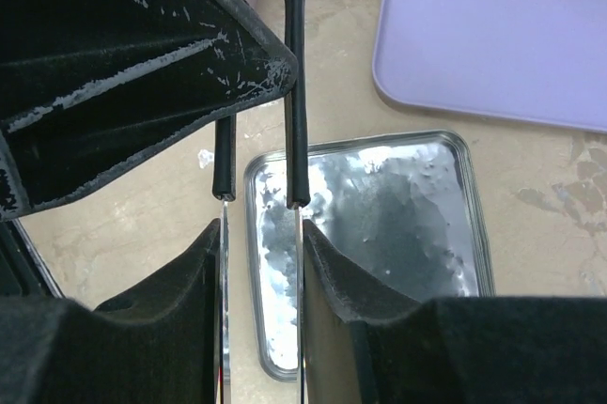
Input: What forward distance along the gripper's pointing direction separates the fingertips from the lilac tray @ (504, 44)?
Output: Around 23.2 cm to go.
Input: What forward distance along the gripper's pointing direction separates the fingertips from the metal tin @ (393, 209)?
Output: Around 11.3 cm to go.
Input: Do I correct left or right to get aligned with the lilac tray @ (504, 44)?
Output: Right for the lilac tray @ (504, 44).
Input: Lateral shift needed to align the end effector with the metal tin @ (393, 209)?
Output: I'd say 10.6 cm right.
